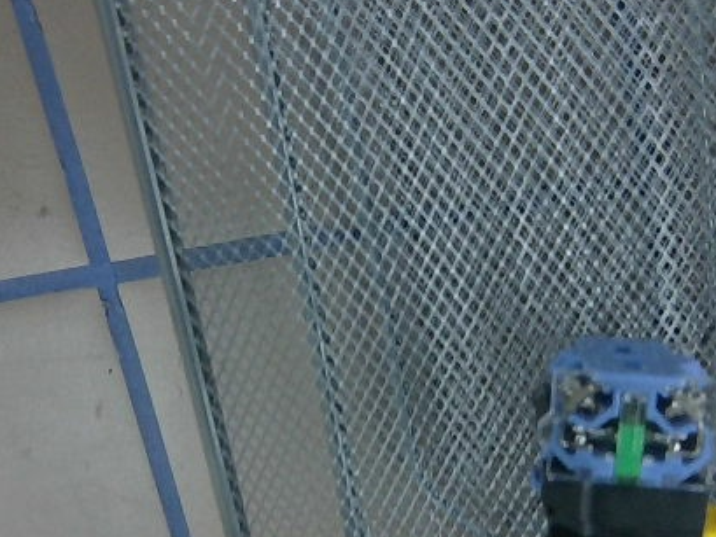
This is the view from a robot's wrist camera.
| nearer the camera, the spot at [673, 69] or the spot at [30, 91] | the spot at [673, 69] |
| depth reading for the spot at [617, 508] | 225 mm |
| sensor-to-spot at [63, 156] distance | 362 mm |
| the spot at [93, 473] to the spot at [217, 271] straight line | 125 mm |
